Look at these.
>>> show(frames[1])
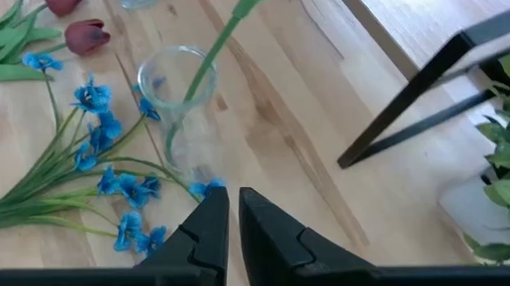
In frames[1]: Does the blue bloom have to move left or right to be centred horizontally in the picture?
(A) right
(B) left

(A) right

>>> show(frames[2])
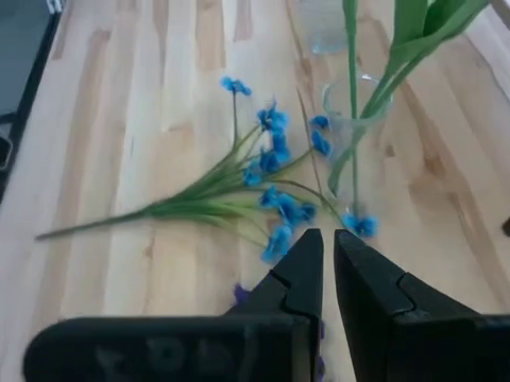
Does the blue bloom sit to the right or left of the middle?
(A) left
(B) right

(B) right

